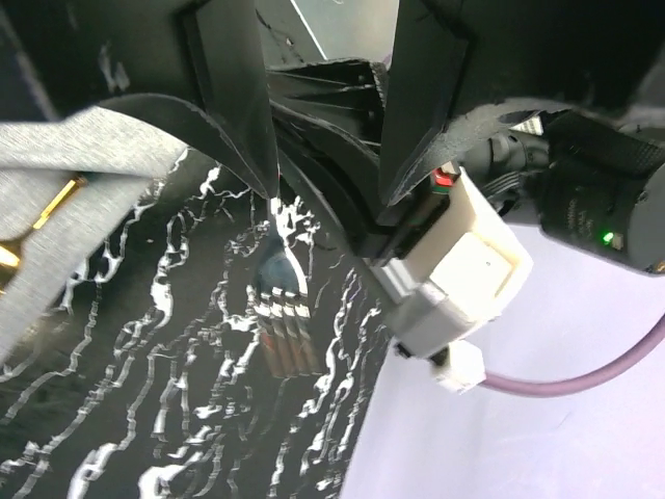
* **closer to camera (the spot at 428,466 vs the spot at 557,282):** the spot at 428,466
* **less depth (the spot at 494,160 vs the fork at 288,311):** the spot at 494,160
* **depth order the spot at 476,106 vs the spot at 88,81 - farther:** the spot at 476,106
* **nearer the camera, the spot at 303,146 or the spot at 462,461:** the spot at 303,146
